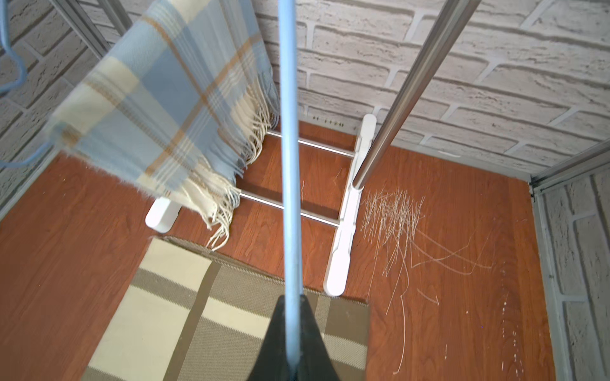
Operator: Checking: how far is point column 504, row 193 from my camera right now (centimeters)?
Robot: The estimated depth of point column 504, row 193 from the camera is 48.7 centimeters.
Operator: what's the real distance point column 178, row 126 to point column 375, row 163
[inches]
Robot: Point column 178, row 126 and point column 375, row 163 are 12.2 inches apart.
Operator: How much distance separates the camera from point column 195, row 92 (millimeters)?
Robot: Looking through the camera, point column 195, row 92 is about 333 millimeters away.
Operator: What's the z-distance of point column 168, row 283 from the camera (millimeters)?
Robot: Seen from the camera, point column 168, row 283 lies at a depth of 418 millimeters.
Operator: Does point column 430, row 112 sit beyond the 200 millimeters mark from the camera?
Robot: yes
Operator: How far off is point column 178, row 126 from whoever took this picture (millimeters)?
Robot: Looking through the camera, point column 178, row 126 is about 322 millimeters away.
